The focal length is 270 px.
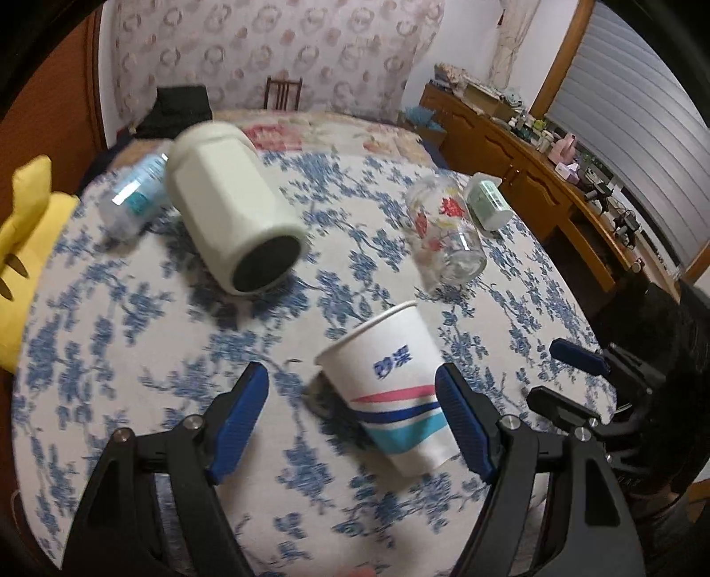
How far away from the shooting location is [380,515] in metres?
0.127

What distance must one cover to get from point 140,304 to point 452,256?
26.2cm

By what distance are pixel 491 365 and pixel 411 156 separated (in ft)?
3.554

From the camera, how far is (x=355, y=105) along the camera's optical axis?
1708mm

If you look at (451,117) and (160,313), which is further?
(451,117)

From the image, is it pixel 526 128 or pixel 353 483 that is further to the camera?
pixel 526 128

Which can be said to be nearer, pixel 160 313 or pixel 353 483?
pixel 353 483

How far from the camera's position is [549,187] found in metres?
1.016

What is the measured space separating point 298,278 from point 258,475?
0.491ft

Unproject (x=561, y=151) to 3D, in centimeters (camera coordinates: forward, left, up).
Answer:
(103.9, -117.9, 81.2)

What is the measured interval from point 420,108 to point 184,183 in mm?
2071

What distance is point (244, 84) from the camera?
1349mm

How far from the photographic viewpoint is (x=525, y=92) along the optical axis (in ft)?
4.059

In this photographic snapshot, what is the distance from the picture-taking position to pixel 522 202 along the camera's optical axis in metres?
1.191

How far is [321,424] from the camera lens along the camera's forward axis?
0.157 meters

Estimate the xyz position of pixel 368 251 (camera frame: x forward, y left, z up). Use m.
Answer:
(0.256, -0.015, 0.040)

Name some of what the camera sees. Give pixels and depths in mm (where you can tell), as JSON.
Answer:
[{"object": "cream canister", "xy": [231, 213], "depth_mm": 147}, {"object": "blue floral bedspread", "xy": [133, 311], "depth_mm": 160}, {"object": "printed glass", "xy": [446, 233]}, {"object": "paper cup", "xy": [391, 384], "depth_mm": 125}, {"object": "small green bottle", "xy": [488, 207], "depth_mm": 318}, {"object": "plastic water bottle", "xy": [136, 195]}]

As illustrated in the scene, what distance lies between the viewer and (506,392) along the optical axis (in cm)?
20.1
